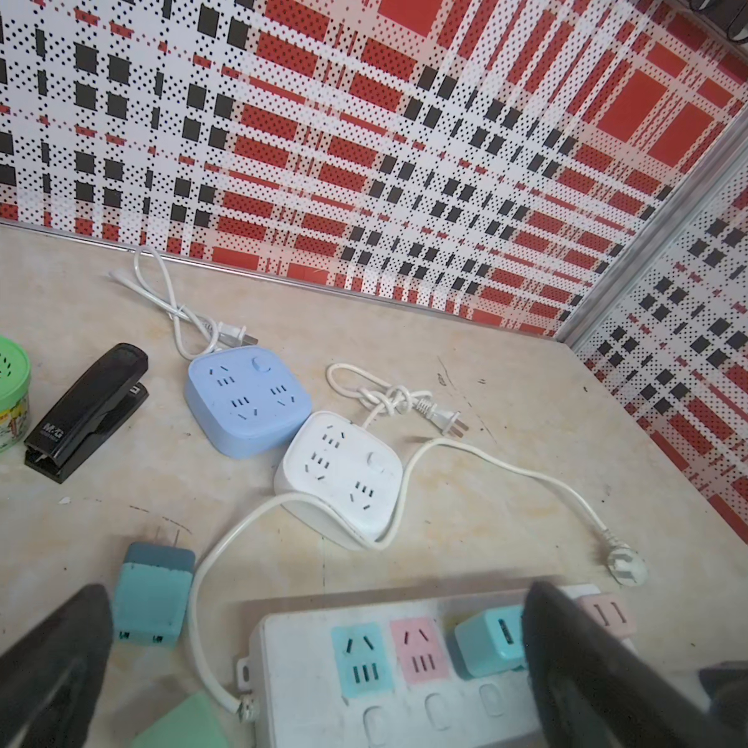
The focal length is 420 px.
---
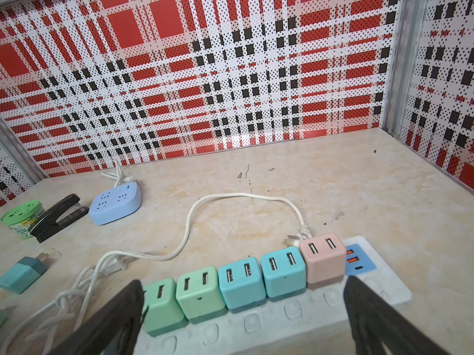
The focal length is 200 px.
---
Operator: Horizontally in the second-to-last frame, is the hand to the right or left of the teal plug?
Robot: left
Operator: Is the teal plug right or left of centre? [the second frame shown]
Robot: left
